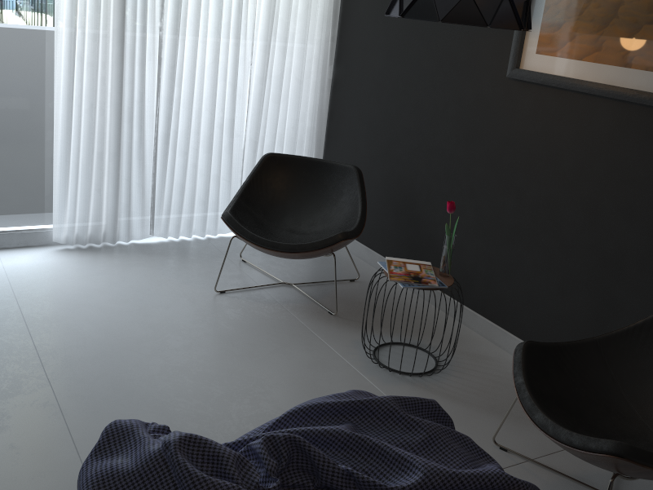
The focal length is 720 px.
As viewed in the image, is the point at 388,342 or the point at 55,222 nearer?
the point at 388,342

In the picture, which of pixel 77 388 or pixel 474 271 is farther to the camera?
pixel 474 271

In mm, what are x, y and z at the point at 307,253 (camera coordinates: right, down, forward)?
(-98, 41, 3723)

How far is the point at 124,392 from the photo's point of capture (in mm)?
2925

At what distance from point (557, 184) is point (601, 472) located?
4.12 ft

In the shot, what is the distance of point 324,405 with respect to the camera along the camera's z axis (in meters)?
1.85

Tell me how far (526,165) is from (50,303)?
8.05ft

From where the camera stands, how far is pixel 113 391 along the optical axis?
292 cm

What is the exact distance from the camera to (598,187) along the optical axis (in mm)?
3174

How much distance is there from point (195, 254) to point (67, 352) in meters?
1.42

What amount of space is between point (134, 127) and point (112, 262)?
835 millimetres

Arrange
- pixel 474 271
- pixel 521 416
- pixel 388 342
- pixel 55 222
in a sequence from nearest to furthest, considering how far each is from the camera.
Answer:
pixel 521 416 < pixel 388 342 < pixel 474 271 < pixel 55 222

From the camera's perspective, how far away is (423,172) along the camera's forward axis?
4.16 metres

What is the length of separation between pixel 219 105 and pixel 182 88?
271 millimetres

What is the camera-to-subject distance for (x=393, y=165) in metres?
4.40

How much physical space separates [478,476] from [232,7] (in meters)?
3.50

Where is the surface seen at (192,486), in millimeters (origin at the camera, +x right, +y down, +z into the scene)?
(-273, 491, 1488)

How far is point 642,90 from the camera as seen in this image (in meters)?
2.95

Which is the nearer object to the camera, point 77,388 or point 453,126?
point 77,388

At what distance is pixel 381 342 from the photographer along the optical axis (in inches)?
144

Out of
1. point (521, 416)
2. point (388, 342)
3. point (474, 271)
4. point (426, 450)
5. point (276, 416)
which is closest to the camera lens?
point (426, 450)

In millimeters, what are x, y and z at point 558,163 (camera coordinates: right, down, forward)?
(1065, -376, 3341)

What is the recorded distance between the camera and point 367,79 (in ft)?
14.9
